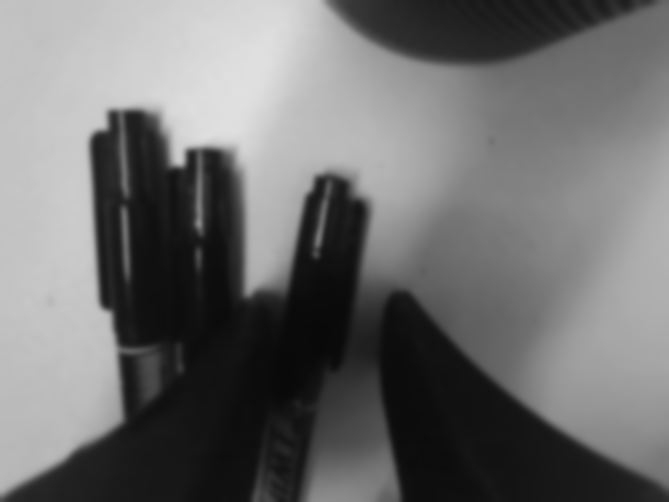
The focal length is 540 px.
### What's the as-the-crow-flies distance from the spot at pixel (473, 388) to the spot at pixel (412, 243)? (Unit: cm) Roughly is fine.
Around 3 centimetres.

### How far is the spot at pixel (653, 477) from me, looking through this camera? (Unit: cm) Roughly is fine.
Around 12 centimetres.

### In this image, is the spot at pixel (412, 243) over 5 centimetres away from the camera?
Yep.

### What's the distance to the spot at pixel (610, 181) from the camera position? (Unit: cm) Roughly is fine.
Around 10 centimetres.

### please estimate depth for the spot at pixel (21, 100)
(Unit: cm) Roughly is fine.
Around 10 centimetres.

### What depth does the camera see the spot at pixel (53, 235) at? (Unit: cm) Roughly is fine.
Around 11 centimetres.

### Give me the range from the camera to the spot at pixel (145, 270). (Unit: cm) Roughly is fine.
Around 10 centimetres.

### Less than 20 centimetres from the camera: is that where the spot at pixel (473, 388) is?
Yep.

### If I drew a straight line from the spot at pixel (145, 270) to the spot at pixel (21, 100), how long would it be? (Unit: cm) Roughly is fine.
Around 4 centimetres.

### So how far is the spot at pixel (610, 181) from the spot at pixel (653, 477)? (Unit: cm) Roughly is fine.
Around 7 centimetres.

